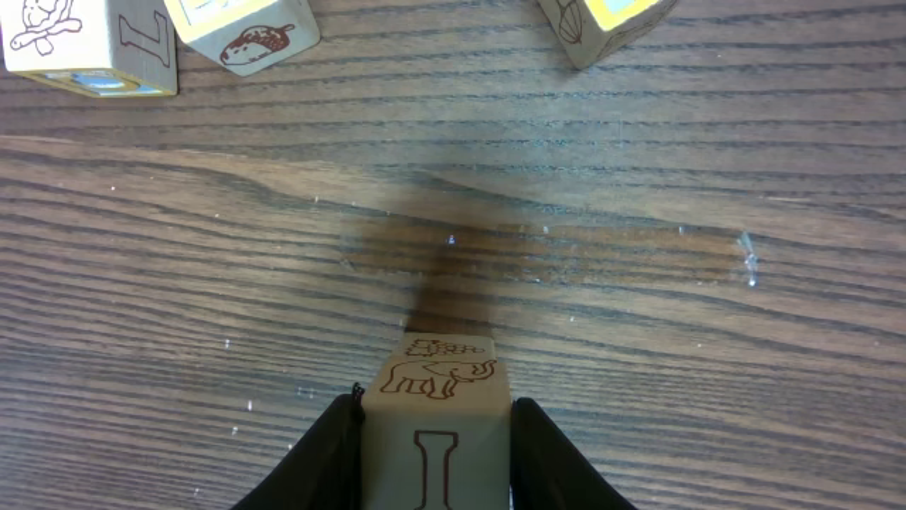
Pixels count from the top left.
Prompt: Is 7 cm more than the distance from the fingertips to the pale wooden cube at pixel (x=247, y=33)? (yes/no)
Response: no

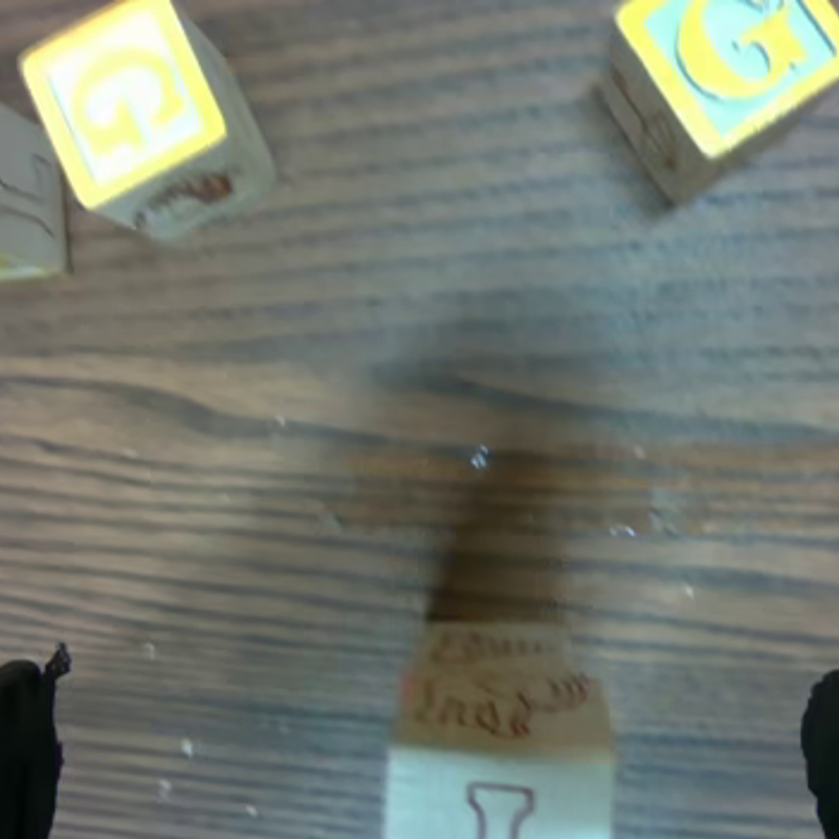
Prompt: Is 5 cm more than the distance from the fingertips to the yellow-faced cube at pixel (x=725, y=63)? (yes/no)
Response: no

